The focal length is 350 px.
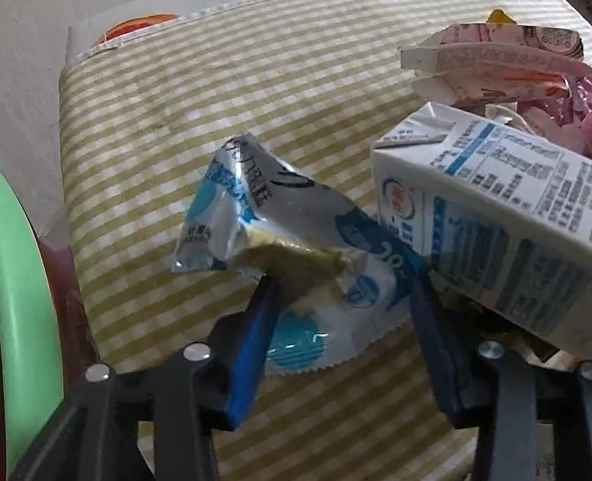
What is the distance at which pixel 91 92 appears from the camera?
15.9 centimetres

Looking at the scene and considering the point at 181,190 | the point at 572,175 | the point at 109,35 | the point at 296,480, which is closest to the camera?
the point at 572,175

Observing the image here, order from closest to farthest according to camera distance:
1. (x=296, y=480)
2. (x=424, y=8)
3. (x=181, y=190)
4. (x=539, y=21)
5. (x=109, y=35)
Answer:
(x=296, y=480), (x=181, y=190), (x=109, y=35), (x=424, y=8), (x=539, y=21)

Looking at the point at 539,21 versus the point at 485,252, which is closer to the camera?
the point at 485,252

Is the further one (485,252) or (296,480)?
(296,480)

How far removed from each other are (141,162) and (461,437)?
0.183 meters

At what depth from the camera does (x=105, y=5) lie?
315 millimetres

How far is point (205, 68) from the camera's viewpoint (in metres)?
0.169

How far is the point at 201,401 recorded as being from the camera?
71mm

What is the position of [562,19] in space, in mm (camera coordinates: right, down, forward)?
(286, -235, 241)

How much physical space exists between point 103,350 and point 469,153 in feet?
0.489

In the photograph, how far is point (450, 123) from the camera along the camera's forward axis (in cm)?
9.9

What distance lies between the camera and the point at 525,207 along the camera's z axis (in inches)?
2.91

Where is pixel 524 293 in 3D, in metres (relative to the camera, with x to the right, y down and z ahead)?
(0.066, 0.018, 0.086)

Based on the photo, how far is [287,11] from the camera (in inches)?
7.49

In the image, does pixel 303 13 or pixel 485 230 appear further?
pixel 303 13

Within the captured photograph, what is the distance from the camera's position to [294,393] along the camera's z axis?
122mm

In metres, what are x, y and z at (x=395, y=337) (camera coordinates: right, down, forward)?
(0.038, 0.039, 0.132)

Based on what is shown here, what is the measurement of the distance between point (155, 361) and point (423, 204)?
111 millimetres

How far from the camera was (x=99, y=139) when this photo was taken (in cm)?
15.0

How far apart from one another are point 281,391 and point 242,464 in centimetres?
3.4

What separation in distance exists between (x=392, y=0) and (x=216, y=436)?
11.08 inches

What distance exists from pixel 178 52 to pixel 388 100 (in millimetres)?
123
